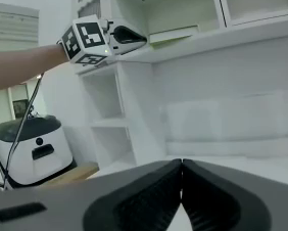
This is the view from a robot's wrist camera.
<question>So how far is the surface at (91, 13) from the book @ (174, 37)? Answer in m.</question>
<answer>~0.455 m</answer>
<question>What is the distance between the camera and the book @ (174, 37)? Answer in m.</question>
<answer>Estimated at 0.410 m.</answer>
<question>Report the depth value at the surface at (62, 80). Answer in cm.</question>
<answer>I'd say 137.3 cm.</answer>
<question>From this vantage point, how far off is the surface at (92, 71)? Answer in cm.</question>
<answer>Approximately 69.9 cm.</answer>
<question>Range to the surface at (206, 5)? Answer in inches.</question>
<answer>It's about 20.4 in away.</answer>
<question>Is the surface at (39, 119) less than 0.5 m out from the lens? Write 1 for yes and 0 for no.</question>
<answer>0</answer>
